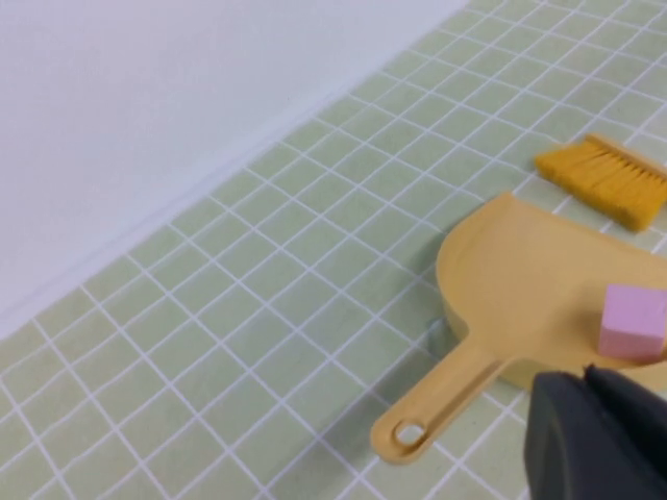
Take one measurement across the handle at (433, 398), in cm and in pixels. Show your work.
Physical span ≈ 3.1 cm
Edge pixels: (418, 382), (453, 418)
Apparent span = √((453 - 418)² + (418 - 382)²) = 50 px
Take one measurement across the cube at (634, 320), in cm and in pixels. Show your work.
Physical span ≈ 4.9 cm
Edge pixels: (628, 360), (639, 288)
Apparent span = √((639 - 628)² + (360 - 288)²) = 73 px
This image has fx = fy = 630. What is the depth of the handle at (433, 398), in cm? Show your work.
Depth = focal length × physical span / apparent span = 630 × 3.1 / 50 = 39.1 cm
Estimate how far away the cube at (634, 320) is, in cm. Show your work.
Depth = focal length × physical span / apparent span = 630 × 4.9 / 73 = 42.3 cm
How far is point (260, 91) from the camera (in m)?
0.67
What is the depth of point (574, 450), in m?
0.08
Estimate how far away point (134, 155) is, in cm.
60.9
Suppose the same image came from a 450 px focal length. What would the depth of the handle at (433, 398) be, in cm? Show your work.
Depth = focal length × physical span / apparent span = 450 × 3.1 / 50 = 27.9 cm
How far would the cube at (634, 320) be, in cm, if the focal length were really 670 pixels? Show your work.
Depth = focal length × physical span / apparent span = 670 × 4.9 / 73 = 45.0 cm
